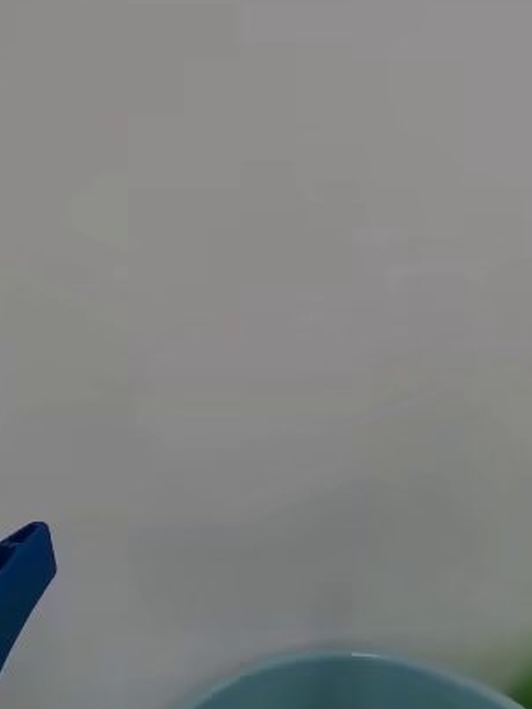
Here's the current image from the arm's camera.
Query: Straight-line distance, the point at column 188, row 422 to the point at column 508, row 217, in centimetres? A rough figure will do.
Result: 13 centimetres
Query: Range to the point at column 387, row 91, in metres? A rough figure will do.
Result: 0.22 metres
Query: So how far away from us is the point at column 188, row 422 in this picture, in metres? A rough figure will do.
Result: 0.23 metres
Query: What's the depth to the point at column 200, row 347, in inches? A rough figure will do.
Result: 9 inches
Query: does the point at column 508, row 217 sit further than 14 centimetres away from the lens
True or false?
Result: true
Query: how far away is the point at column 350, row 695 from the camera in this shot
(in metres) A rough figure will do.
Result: 0.27 metres
